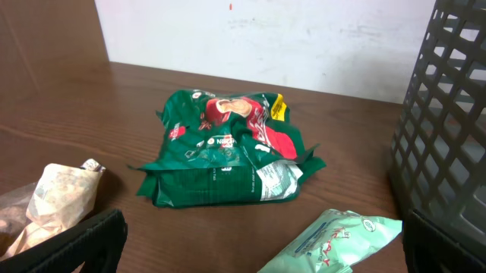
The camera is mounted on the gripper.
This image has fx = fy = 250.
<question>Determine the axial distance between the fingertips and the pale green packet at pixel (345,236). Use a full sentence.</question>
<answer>Along the gripper's pointing direction, the pale green packet at pixel (345,236) lies ahead of the fingertips by 0.084 metres.</answer>
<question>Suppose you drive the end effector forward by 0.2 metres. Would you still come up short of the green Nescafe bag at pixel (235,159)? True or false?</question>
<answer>false</answer>
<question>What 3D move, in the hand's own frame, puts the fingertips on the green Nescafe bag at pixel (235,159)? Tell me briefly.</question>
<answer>It's 0.010 metres left, 0.072 metres down and 0.166 metres forward.</answer>
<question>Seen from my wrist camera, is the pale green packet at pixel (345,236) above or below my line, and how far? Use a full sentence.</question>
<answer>The TCP, moving up or down in the tool frame to center on the pale green packet at pixel (345,236), needs to go 0.101 metres down.</answer>
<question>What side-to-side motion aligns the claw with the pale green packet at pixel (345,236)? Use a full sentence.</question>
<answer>Laterally, the pale green packet at pixel (345,236) lies away from the gripper tips by 0.088 metres right.</answer>
